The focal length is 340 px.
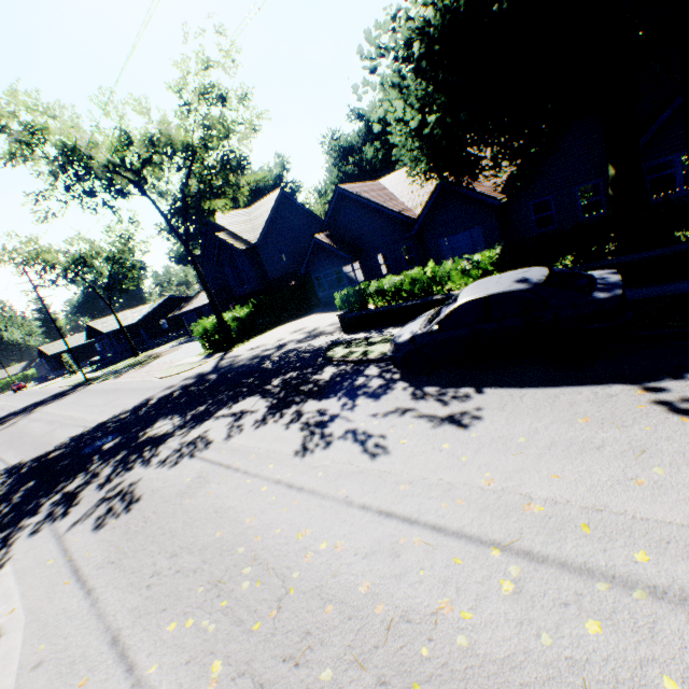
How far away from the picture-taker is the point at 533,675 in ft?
8.11

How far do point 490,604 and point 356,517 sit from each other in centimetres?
190

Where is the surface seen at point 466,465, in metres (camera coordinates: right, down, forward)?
(1.69, 1.68, 4.77)

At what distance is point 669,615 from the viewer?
2.54 m

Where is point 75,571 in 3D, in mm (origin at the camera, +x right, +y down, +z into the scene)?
(-4352, 3672, 5582)

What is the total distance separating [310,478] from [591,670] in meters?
4.05

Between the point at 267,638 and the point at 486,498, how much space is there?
276cm

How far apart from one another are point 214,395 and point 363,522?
9.98m

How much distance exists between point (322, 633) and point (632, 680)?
7.83ft

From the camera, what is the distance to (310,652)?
3133 millimetres

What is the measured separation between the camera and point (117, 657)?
378 centimetres

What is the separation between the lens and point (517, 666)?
2547 millimetres

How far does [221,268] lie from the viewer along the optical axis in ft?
118

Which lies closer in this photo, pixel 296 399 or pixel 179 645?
pixel 179 645

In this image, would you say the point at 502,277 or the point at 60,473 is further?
the point at 60,473

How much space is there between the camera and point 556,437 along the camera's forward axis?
15.4 feet

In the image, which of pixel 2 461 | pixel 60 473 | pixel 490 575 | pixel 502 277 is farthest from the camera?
pixel 2 461

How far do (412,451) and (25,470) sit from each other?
1436cm

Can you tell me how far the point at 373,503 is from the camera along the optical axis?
469cm

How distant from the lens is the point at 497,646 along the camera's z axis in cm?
270

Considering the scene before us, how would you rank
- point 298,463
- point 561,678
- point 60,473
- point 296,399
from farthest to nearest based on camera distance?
point 60,473 → point 296,399 → point 298,463 → point 561,678

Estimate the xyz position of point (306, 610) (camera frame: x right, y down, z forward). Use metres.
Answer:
(-0.39, 2.73, 3.54)

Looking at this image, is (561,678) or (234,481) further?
(234,481)
